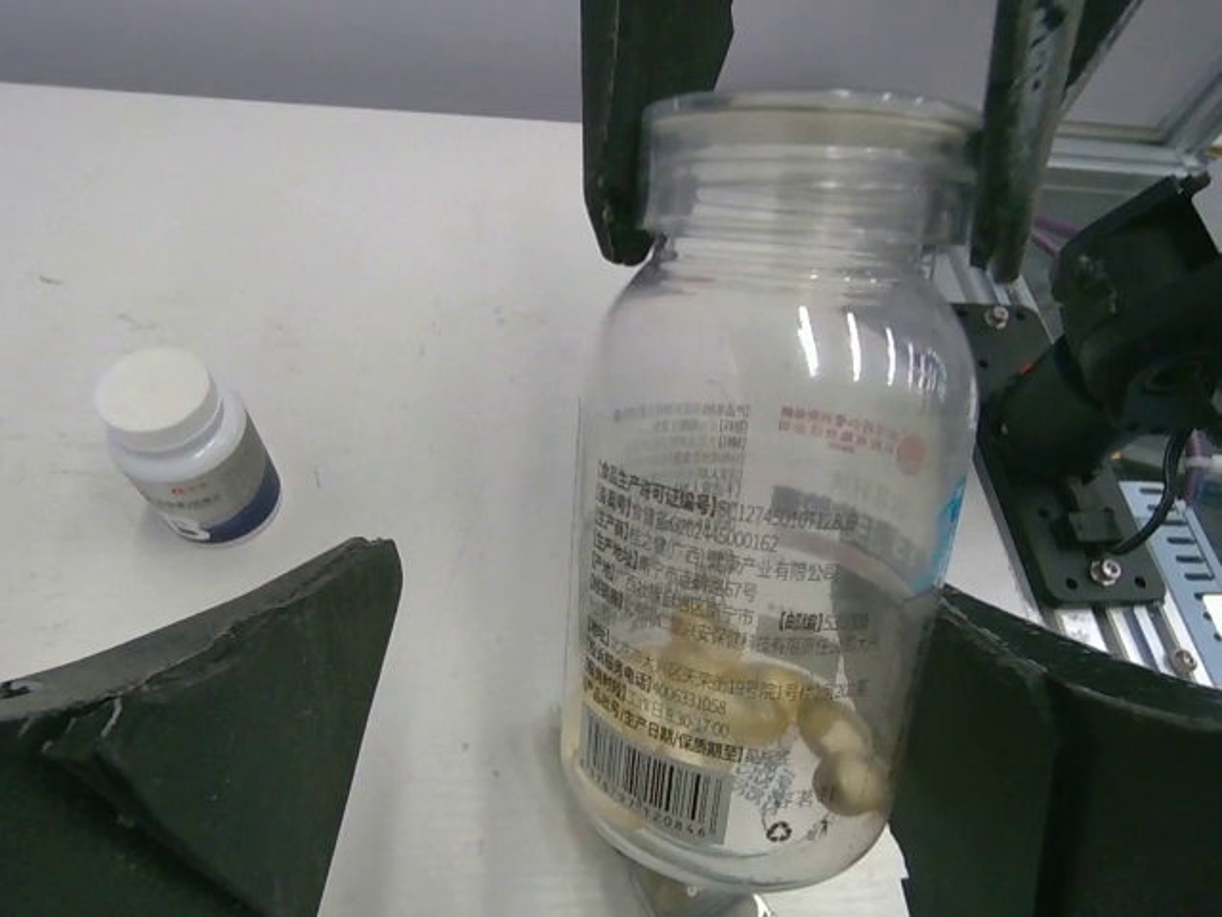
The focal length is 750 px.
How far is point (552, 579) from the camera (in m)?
0.34
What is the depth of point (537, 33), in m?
0.51
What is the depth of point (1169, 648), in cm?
37.1
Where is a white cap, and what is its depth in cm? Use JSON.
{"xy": [159, 400], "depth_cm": 26.8}
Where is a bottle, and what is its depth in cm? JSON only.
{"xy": [778, 400], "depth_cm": 7.4}
